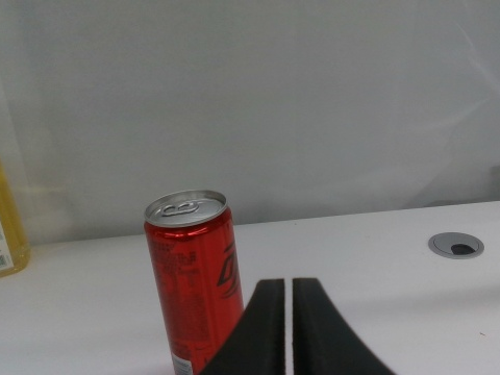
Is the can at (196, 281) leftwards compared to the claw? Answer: Yes
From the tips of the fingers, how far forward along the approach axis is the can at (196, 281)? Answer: 15.4 cm ahead.
